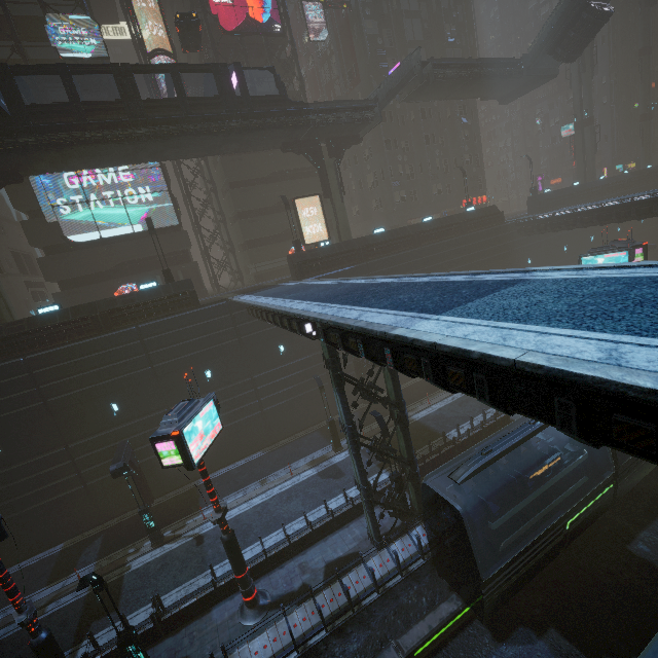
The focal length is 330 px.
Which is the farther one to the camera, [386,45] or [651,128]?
[651,128]

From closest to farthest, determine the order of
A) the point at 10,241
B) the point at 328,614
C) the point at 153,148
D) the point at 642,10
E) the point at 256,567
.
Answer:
the point at 328,614
the point at 256,567
the point at 153,148
the point at 10,241
the point at 642,10

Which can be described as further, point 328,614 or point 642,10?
point 642,10

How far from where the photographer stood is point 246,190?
110 feet

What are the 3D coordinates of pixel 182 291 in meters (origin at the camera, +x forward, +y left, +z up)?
(22.81, 10.16, 2.60)

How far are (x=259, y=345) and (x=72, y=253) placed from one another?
60.8 ft

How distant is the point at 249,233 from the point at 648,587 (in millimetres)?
35505

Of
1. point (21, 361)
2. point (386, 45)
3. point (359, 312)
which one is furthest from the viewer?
point (386, 45)

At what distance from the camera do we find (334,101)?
25.9 m

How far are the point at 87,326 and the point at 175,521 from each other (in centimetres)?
1336

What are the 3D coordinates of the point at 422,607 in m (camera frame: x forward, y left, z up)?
(13.37, -3.78, -11.30)

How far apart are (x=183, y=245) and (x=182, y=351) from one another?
44.7ft

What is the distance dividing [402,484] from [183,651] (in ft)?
36.6

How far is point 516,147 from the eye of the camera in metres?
71.2

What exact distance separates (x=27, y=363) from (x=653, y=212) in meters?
44.4

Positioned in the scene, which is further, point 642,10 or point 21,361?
point 642,10

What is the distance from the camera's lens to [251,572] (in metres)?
15.2

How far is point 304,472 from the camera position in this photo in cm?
2209

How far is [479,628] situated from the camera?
12.4m

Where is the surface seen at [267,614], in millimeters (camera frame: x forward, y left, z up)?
(13688, 2545, -11870)

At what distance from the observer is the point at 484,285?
25.4 ft

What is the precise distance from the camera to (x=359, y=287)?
1259 cm

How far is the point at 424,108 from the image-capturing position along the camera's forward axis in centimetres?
4041
